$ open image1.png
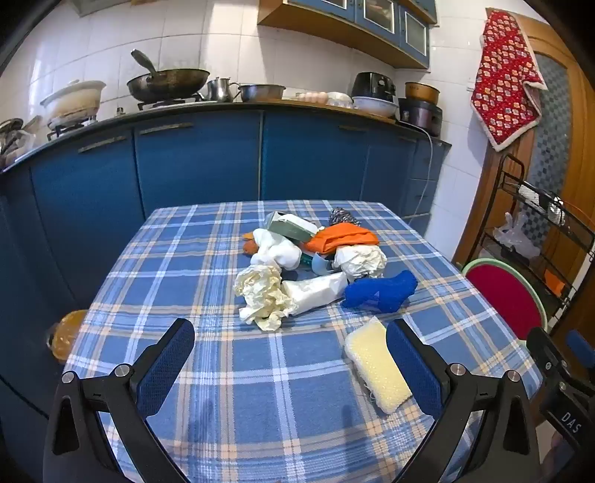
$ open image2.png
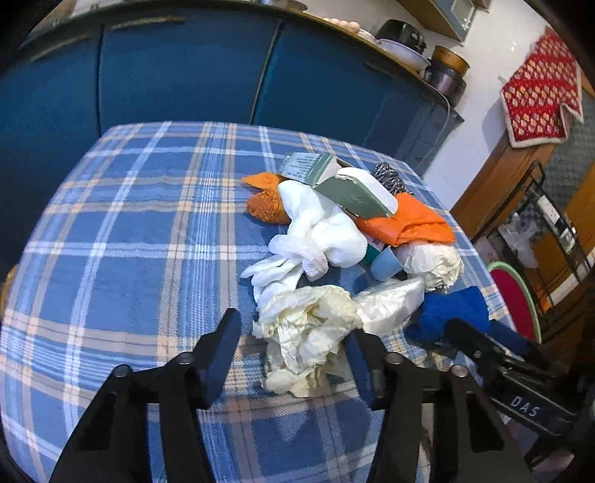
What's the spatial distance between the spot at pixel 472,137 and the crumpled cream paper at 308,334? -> Close to 152.0 centimetres.
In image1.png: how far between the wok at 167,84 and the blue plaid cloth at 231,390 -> They're about 83.6 centimetres apart.
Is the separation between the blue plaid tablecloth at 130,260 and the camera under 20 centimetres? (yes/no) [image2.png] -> Yes
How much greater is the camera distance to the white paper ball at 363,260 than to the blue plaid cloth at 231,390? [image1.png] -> It's 9.7 centimetres farther away.
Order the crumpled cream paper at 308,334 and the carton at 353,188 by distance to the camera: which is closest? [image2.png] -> The crumpled cream paper is in front.
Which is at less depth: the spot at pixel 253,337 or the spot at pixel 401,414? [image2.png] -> It looks like the spot at pixel 401,414 is nearer.
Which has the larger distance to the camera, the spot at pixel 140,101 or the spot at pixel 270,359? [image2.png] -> The spot at pixel 140,101 is further away.
